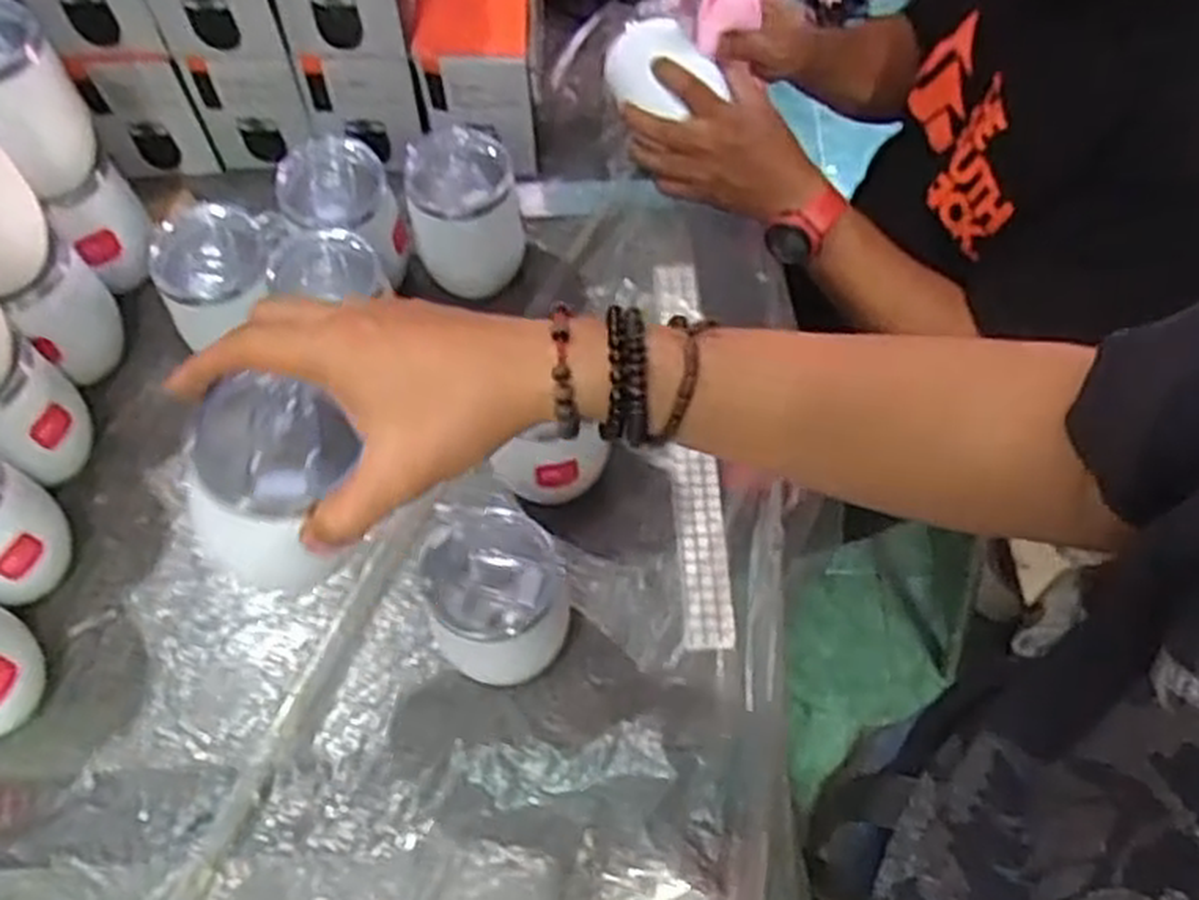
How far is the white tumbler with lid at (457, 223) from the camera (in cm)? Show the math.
Endpoints: (446, 126), (480, 300)
Actual span ≈ 13.8 cm
Span in the image = sqrt((480 - 446)^2 + (300 - 126)^2) = 177 px
Focal length ≈ 990 px
Distance from the camera = focal length * actual span / span in the image = 990 * 13.8 / 177 = 77.2 cm
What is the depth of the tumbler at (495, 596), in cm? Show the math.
Endpoints: (495, 506), (495, 687)
Actual span ≈ 11.2 cm
Span in the image = 687 - 506 = 181 px
Distance from the camera = focal length * actual span / span in the image = 990 * 11.2 / 181 = 61.3 cm
